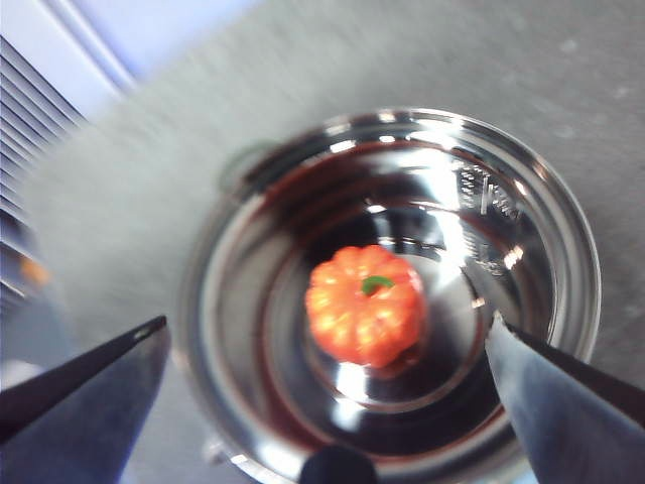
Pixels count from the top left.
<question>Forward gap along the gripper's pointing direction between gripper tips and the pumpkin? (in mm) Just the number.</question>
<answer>138</answer>
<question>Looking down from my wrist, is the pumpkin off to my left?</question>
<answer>nope</answer>
